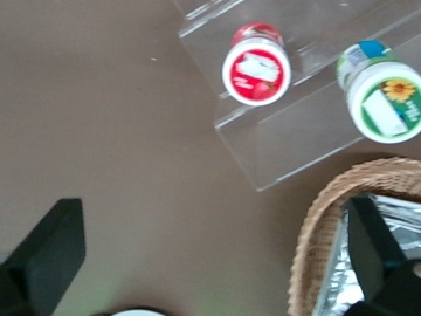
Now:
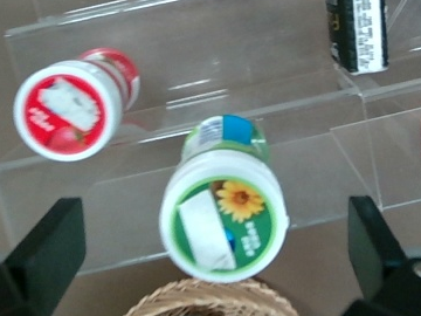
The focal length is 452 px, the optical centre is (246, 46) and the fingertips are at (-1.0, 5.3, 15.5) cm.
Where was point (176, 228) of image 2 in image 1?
[365, 118]
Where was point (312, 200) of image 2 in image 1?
out of view
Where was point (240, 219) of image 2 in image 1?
[402, 101]
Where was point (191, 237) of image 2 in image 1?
[375, 120]
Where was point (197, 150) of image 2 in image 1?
[356, 70]
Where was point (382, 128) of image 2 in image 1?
out of view
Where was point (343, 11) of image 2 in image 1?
out of view
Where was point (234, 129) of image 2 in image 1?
[371, 49]
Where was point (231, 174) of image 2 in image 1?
[389, 76]
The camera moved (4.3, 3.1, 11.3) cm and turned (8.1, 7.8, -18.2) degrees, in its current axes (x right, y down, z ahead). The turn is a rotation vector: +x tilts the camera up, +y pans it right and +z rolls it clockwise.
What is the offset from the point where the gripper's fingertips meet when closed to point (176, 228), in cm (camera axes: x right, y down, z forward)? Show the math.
In image 1: (365, 118)
Lens distortion: small
With the camera's turn undone = (365, 118) rotated by (-8.1, -7.8, 18.2) degrees = (266, 207)
Disparity in x = 266 - 176 = 90 px
Pixels from centre = 266 - 246 = 20 px
Depth = (focal length · move right - pixels from centre · move ahead) / disparity = (452 · 4.3 - 20 · 11.3) / 90 = (1943.6 - 226) / 90 = 1717.6 / 90 = 19.1 cm
Right of the camera = (x - centre x) · depth / focal length = (176 - 246) · 19.1 / 452 = -3.0 cm
Down from the camera = (y - centre y) · depth / focal length = (228 - 46) · 19.1 / 452 = 7.7 cm
Offset = (right, down, depth) - fingertips = (-3.0, 7.7, 19.1) - (-1.0, 5.3, 15.5) = (-2.0, 2.4, 3.6) cm
Between the fingers? no
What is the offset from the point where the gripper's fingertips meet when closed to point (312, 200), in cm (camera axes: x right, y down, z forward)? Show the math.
In image 1: out of view, so can't triangulate
Depth by eye ≈ 28.0 cm
Right of the camera = (x - centre x) · depth / focal length = (312 - 246) · 28.0 / 452 = 4.1 cm
Down from the camera = (y - centre y) · depth / focal length = (200 - 46) · 28.0 / 452 = 9.5 cm
Offset = (right, down, depth) - fingertips = (4.1, 9.5, 28.0) - (-1.0, 5.3, 15.5) = (5.1, 4.2, 12.5) cm
Between the fingers? no
